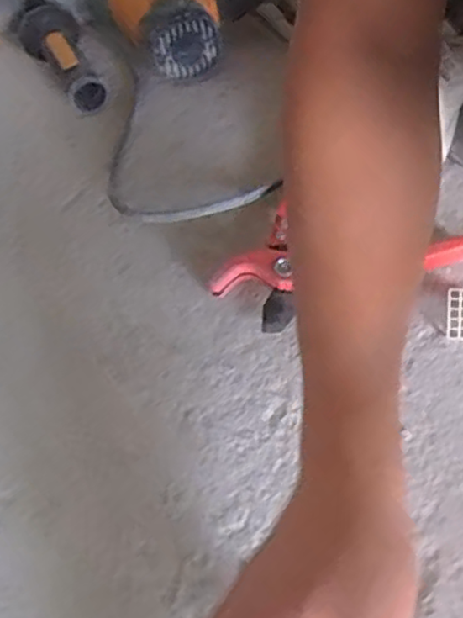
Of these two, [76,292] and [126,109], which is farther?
[126,109]

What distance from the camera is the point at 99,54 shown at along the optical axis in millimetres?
738

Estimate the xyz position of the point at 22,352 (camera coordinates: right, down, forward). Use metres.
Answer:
(-0.158, 0.031, 0.530)

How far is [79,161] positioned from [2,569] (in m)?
0.37

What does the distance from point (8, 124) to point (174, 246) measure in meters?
0.26

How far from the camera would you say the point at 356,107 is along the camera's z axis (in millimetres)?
311

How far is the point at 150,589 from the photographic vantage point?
419 millimetres

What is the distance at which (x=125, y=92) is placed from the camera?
0.70 m

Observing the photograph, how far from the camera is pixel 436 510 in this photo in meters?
0.42

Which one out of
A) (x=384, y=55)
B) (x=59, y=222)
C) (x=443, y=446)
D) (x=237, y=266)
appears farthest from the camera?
(x=59, y=222)

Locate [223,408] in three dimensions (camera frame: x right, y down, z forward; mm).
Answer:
(-4, 67, 477)

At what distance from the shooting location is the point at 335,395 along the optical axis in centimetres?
32.4

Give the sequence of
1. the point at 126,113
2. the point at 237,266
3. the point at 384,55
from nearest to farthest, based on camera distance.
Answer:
the point at 384,55, the point at 237,266, the point at 126,113

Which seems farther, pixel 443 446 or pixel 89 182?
pixel 89 182

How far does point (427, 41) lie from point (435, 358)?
0.24m

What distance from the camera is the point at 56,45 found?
670 millimetres

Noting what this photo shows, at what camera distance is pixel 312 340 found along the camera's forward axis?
1.097ft

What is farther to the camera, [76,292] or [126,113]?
[126,113]

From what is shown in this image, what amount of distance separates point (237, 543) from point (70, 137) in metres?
0.43

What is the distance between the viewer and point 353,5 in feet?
0.95

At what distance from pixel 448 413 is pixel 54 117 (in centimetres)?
48.6

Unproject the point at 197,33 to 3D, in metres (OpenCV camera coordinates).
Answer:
(-0.035, -0.281, 0.650)

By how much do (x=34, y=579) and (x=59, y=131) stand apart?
1.392 ft
